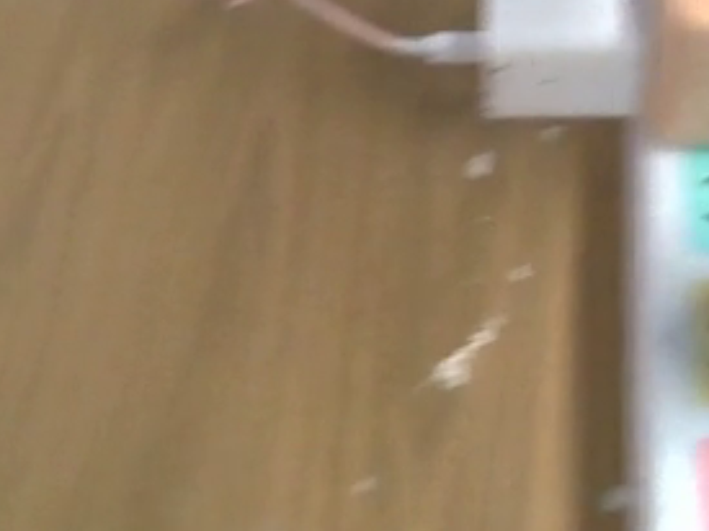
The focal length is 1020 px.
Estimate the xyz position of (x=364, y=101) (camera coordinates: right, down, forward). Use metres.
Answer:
(0.003, -0.055, 0.336)

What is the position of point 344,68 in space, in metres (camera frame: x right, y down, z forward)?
(-0.003, -0.067, 0.343)

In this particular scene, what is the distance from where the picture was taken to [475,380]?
29.5cm

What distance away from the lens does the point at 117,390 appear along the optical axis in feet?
1.007

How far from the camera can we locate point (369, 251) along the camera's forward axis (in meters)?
0.315

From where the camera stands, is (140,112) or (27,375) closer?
(27,375)

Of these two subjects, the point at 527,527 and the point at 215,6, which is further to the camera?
the point at 215,6

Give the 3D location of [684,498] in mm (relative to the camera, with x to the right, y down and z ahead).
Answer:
(80, 56, 246)

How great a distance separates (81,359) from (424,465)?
109 mm

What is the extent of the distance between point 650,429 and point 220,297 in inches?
5.27

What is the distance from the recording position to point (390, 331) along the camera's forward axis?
30.4cm

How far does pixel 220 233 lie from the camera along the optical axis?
1.062ft

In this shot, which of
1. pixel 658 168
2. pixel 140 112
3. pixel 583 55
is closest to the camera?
pixel 583 55

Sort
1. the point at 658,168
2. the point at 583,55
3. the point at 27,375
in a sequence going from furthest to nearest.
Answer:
the point at 27,375
the point at 658,168
the point at 583,55

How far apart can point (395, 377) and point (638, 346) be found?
2.78 inches

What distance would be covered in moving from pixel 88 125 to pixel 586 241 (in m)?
0.171

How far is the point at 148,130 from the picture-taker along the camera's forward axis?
0.342m

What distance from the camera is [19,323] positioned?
0.319 metres

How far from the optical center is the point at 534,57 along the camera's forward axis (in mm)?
260

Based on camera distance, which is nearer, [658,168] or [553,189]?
[658,168]

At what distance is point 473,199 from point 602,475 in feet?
0.302

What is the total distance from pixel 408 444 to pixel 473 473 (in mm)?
20

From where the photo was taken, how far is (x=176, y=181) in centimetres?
33.3
